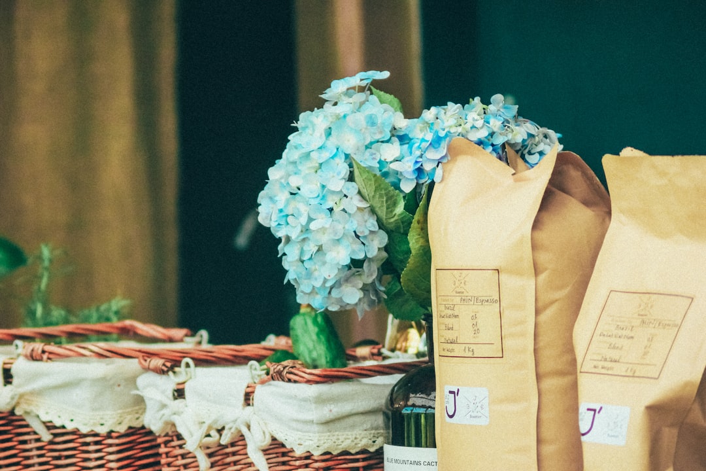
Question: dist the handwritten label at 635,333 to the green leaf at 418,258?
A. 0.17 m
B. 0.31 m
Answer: B

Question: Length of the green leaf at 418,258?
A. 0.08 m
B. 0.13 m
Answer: B

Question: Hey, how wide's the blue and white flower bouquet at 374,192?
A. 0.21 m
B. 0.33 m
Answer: B

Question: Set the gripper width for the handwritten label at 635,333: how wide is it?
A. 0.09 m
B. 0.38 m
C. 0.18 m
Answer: A

